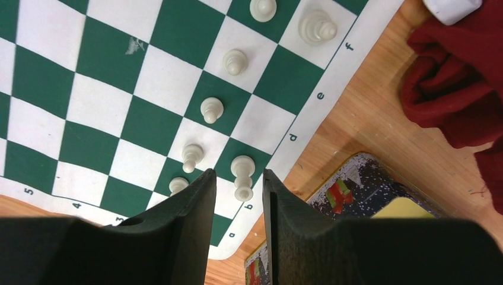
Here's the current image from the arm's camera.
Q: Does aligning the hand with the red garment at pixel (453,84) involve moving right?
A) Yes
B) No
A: A)
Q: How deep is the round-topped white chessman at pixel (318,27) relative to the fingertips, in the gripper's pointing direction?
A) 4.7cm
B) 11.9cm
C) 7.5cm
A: C)
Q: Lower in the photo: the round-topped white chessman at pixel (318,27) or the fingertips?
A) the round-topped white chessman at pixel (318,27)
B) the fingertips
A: B)
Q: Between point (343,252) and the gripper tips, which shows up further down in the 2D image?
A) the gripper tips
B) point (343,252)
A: B)
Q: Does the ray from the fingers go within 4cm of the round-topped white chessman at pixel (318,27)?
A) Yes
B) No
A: B)
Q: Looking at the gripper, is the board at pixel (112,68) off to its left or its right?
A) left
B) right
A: A)
